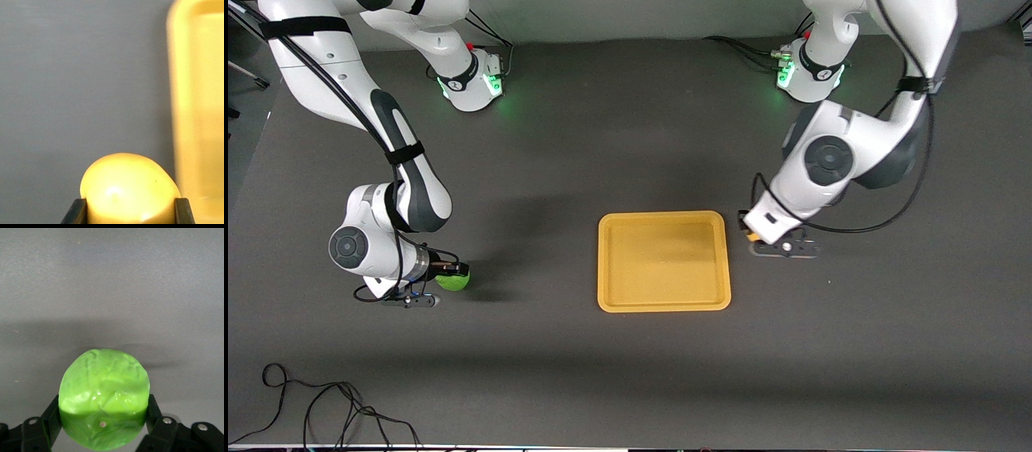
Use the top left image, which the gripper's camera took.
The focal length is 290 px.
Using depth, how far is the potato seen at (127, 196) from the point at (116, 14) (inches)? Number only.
8.5
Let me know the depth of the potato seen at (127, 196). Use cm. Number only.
15.4
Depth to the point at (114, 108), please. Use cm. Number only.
32.8
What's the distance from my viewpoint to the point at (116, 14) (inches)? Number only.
12.2
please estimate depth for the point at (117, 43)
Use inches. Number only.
12.4
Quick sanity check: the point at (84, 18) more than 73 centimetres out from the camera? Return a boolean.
False
